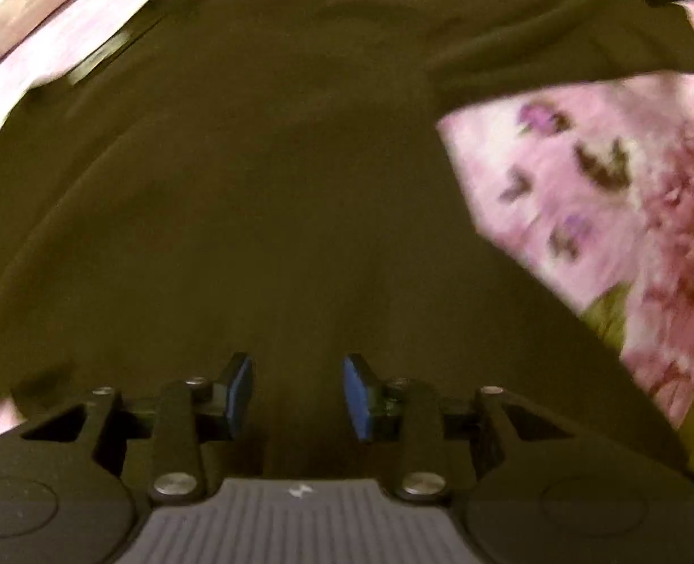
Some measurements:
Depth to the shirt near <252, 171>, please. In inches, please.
11.3 inches
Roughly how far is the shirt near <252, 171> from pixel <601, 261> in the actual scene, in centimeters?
25.3 centimeters
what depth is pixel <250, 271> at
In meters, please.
0.270 meters
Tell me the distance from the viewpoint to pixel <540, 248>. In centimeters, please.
26.4 centimeters
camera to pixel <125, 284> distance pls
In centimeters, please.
26.7 centimeters
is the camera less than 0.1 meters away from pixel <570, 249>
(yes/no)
No
